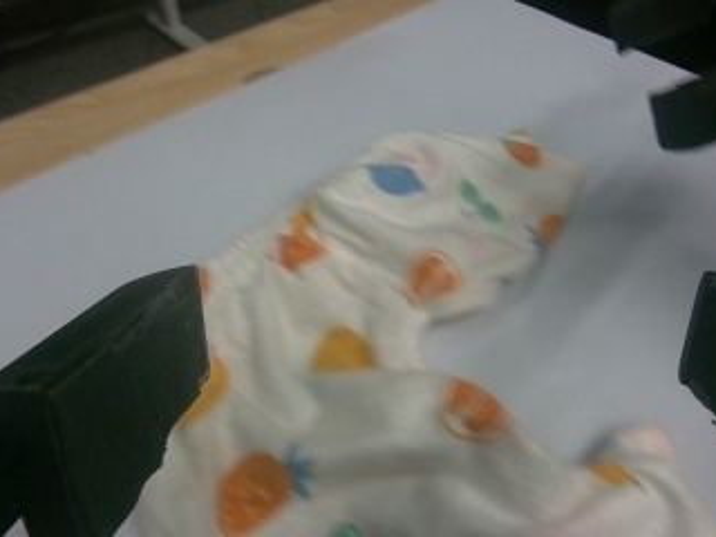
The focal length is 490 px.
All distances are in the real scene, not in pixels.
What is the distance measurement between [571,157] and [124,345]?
11.99 inches

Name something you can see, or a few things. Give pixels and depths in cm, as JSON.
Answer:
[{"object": "cloth", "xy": [372, 325], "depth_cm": 22.2}]

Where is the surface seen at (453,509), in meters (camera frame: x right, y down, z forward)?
(0.034, 0.086, 0.171)

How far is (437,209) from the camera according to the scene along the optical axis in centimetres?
24.8

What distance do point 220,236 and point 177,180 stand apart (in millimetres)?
53

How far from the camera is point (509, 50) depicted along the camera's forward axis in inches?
15.78

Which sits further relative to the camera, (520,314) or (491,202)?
(491,202)

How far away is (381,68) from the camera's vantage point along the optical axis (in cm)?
37.5

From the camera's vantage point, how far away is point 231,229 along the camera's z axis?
0.263 m

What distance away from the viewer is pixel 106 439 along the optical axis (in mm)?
64

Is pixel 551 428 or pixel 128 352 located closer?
pixel 128 352

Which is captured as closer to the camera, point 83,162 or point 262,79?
point 83,162

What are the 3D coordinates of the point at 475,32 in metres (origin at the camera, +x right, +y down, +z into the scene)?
(0.103, -0.207, 0.418)

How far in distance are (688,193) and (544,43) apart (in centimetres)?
19.6

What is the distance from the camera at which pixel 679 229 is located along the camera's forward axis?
0.888ft

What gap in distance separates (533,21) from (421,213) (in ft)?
1.014

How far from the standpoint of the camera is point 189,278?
3.21 inches

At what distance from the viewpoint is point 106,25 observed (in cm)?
168.8
